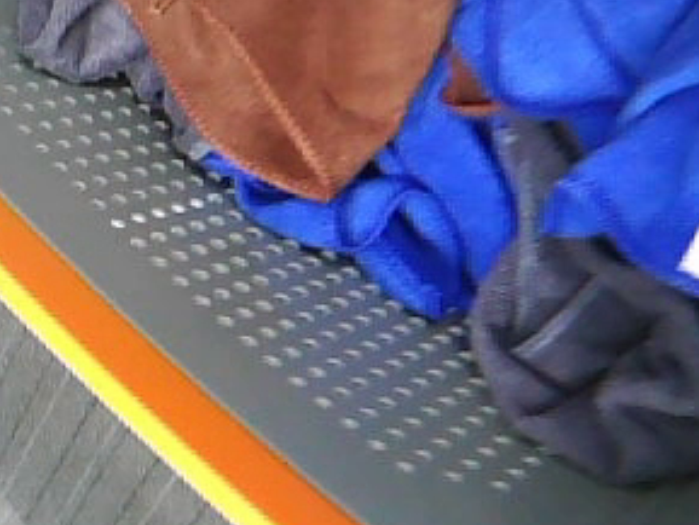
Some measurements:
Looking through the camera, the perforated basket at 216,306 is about 0.369 meters away.
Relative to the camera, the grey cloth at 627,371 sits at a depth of 0.359 meters.
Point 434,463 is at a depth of 0.352 meters.
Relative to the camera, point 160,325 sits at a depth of 0.349 meters.
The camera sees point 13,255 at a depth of 0.351 meters.
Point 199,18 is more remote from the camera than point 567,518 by 0.058 meters.
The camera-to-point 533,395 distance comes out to 0.383 meters.
